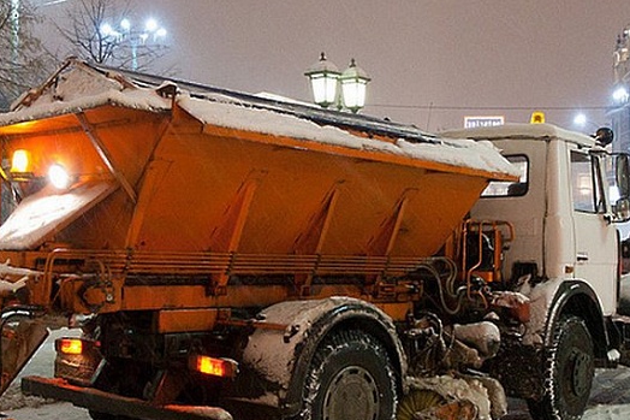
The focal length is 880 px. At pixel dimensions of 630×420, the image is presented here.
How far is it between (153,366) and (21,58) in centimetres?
1448

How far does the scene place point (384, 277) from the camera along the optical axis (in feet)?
24.5

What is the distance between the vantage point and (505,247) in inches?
343

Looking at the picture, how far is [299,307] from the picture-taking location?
6.25 metres

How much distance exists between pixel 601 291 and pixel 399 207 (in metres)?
3.38

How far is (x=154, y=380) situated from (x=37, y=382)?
1143 millimetres

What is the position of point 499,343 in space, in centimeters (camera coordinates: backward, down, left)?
(-795, 122, -169)

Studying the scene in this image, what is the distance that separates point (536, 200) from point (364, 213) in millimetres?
2497

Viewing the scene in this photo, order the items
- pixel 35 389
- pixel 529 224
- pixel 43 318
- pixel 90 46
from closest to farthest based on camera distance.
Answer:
pixel 43 318 < pixel 35 389 < pixel 529 224 < pixel 90 46

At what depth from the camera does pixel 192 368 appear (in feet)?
19.8

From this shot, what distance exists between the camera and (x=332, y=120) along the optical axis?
6531 mm

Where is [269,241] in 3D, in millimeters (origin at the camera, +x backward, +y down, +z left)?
(-6466, 231, 331)

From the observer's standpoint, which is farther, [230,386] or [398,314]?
[398,314]

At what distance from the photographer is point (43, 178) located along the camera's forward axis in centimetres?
639

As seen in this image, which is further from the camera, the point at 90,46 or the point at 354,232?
the point at 90,46

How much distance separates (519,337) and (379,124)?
2.57 meters

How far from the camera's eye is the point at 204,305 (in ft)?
20.4

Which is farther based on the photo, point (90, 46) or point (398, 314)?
point (90, 46)

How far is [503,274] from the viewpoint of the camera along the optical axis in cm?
869

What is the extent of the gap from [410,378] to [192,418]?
2.13 metres

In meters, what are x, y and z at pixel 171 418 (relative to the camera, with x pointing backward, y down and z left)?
(-5.81, 1.38, 0.95)

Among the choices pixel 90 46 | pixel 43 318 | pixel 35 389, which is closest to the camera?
pixel 43 318

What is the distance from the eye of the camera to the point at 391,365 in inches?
265
